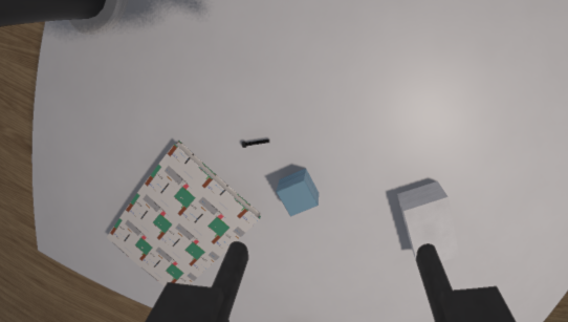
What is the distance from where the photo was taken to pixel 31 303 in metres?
1.633

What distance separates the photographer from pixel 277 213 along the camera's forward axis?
43.7 centimetres

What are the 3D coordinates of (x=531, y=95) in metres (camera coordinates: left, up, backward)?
(-0.292, 0.078, -0.344)

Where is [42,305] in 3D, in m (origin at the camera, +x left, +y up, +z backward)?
(1.418, -0.816, -1.617)

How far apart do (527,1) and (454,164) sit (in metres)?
0.216

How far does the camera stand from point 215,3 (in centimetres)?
35.7

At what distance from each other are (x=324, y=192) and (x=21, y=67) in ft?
4.499

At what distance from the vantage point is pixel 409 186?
1.325ft

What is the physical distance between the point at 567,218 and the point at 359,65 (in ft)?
1.245

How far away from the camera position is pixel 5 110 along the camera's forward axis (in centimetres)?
120.1

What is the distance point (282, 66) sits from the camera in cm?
37.3

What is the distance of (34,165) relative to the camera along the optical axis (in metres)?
0.464

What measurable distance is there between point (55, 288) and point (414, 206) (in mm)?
1896

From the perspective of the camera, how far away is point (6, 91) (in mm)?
1170
